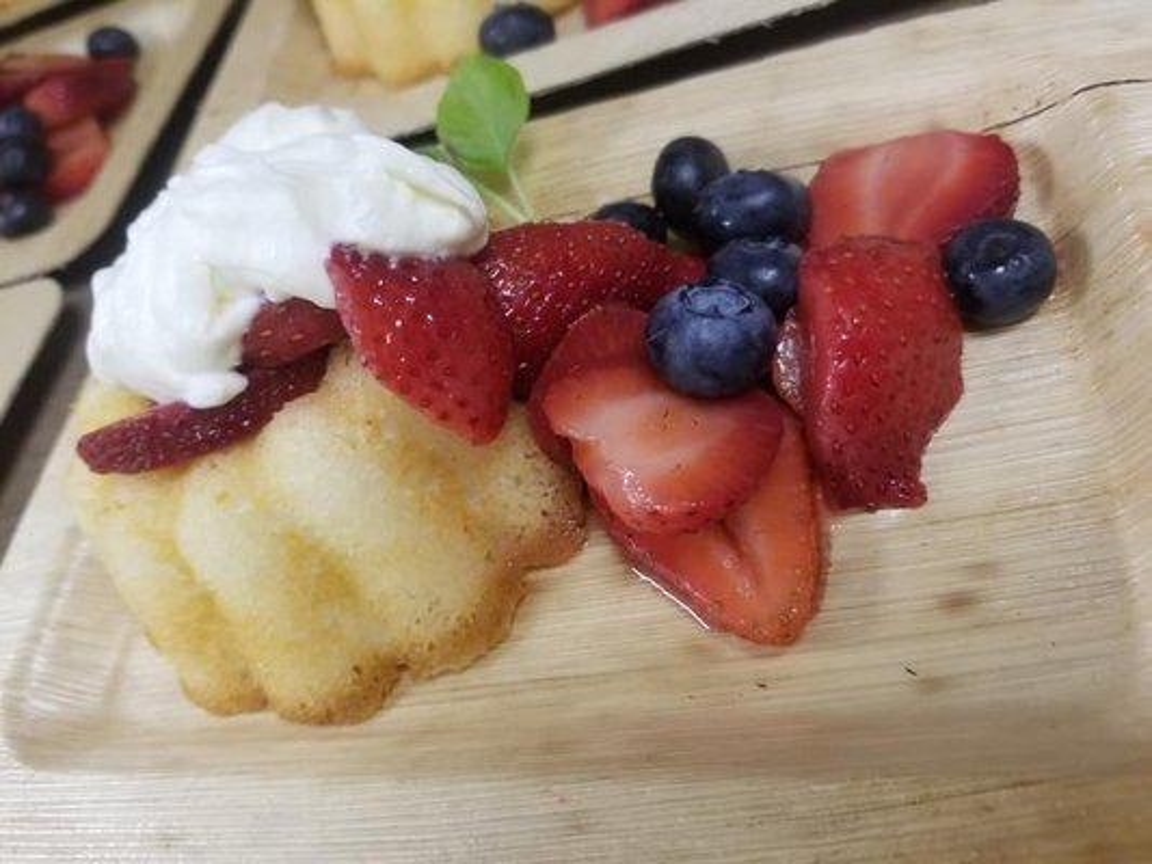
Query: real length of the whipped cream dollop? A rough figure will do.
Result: ~5 centimetres
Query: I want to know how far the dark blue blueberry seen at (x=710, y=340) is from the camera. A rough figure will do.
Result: ~23 centimetres
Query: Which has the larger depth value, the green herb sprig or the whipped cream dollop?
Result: the green herb sprig
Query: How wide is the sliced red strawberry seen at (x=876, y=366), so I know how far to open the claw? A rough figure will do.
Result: ~2 centimetres
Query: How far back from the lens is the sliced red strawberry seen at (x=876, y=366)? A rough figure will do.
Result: ~23 centimetres
